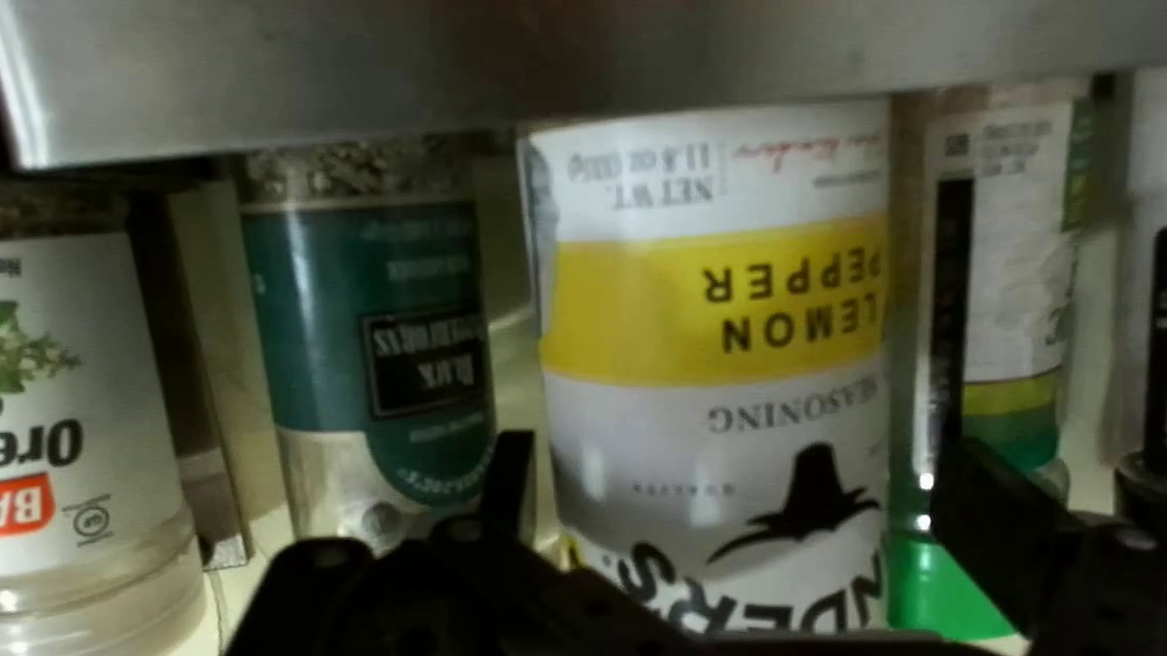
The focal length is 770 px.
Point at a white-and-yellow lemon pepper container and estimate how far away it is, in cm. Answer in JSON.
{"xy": [717, 304], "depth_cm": 11.8}
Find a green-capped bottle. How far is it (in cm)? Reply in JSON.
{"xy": [1010, 345], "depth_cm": 15.7}
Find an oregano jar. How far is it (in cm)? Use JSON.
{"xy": [46, 419], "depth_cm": 13.5}
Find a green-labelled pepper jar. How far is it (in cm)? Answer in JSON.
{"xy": [369, 345], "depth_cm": 13.0}
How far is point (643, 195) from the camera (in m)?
0.116
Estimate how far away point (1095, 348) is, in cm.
20.7
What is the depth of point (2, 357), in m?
0.130
